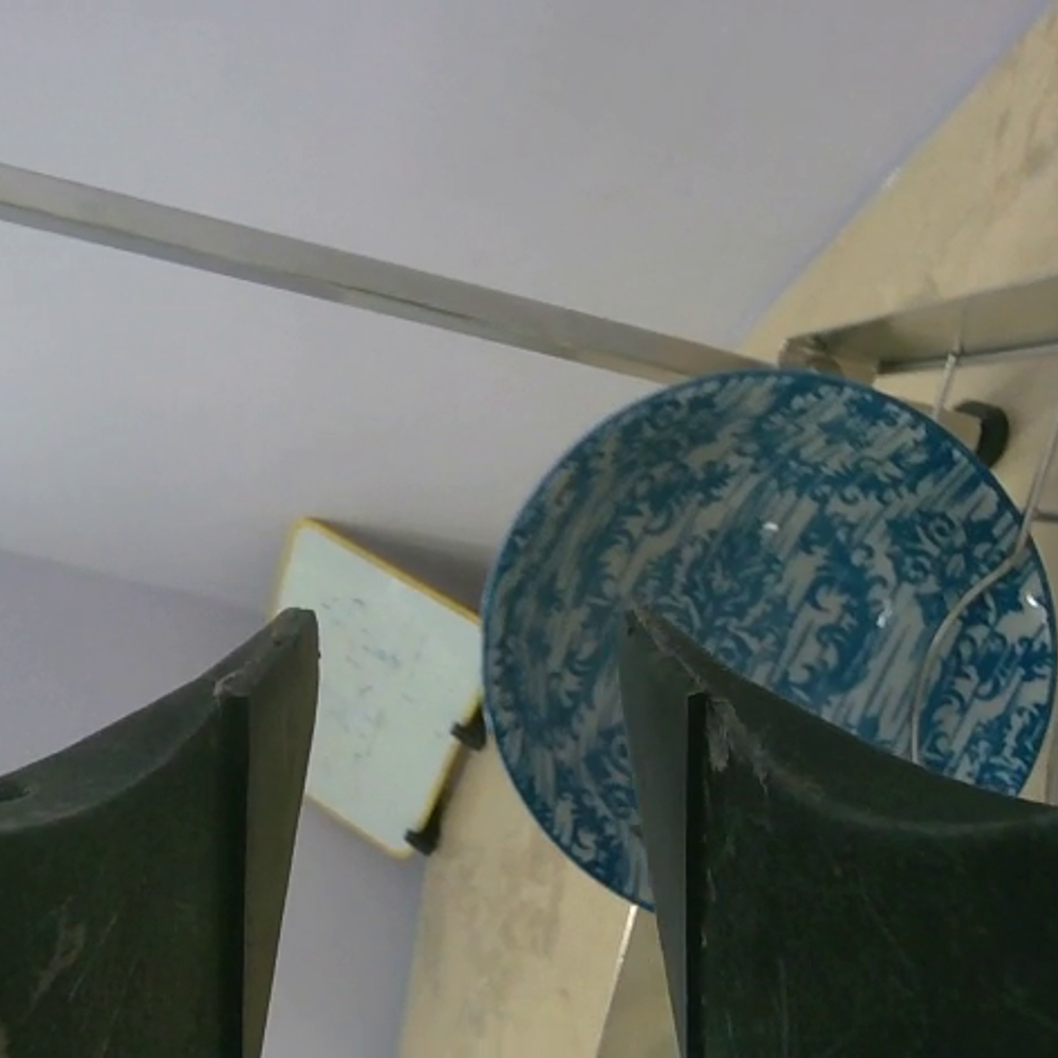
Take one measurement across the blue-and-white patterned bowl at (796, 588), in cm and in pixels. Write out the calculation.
Real size: about 11.5 cm
Edges: (486, 703), (1015, 535)
Apparent size = sqrt((1015 - 486)^2 + (703 - 535)^2) = 555 px
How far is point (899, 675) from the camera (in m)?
0.21
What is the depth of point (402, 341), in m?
0.52
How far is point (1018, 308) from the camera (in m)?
0.17
